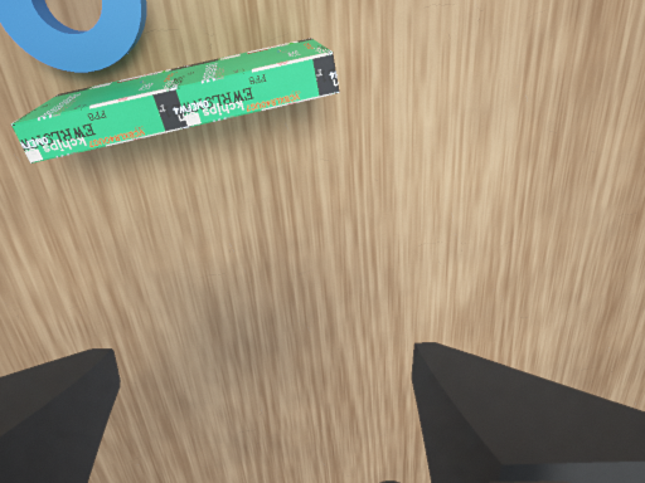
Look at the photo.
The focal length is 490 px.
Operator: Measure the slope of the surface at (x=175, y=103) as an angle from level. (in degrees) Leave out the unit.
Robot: 0
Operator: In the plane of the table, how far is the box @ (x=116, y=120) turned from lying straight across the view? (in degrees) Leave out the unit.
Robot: 11
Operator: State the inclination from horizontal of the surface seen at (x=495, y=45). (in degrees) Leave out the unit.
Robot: 0
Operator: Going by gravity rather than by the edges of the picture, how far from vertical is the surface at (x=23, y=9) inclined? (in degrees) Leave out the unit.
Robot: 90
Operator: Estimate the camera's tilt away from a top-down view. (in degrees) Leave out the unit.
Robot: 29
